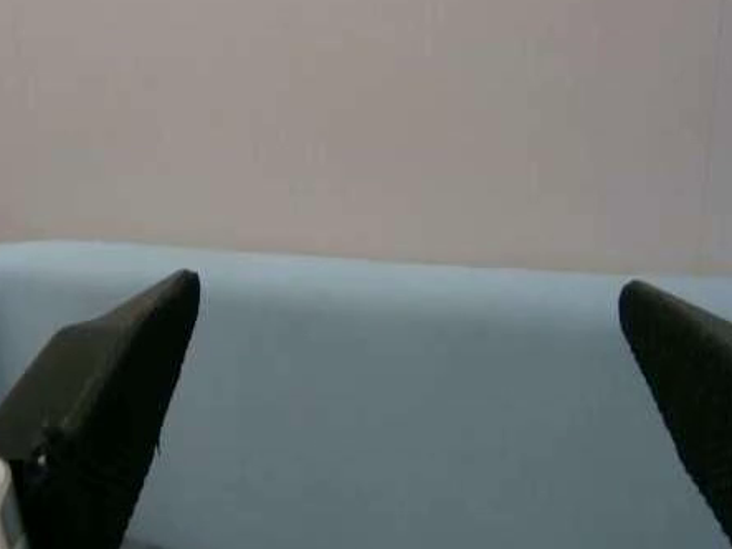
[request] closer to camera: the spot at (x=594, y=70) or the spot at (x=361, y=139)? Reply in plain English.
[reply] It looks like the spot at (x=594, y=70) is nearer.
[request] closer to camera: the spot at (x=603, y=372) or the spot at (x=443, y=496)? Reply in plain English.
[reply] It looks like the spot at (x=603, y=372) is nearer.
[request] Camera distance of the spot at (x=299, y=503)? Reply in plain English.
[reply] I'd say 32.4 inches.
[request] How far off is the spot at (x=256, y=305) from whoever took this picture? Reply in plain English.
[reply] It's 31.0 inches away.
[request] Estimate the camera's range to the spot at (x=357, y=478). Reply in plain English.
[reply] Roughly 30.7 inches from the viewpoint.
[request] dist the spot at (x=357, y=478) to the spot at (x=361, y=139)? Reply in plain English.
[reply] They're about 14.7 inches apart.
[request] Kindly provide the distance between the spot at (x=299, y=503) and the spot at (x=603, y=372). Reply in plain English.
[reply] I'd say 18.3 inches.
